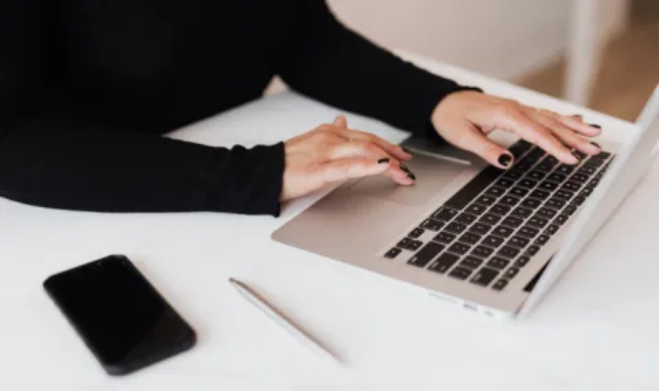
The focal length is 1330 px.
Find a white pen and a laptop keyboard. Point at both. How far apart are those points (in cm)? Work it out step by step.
White pen: pixel (283, 321), depth ≈ 113.7 cm
Laptop keyboard: pixel (503, 217), depth ≈ 126.7 cm
Difference in the image plane ≈ 22.3 cm
Depth difference = 126.7 - 113.7 = 13.0 cm
Straight-line distance = √(difference in the image plane² + depth difference²) = √(22.3² + 13.0²) = 25.8 cm
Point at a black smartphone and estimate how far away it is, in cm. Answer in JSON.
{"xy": [120, 314], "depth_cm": 114.1}
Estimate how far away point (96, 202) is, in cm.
131.2
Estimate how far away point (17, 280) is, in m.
1.212
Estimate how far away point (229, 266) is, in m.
1.223
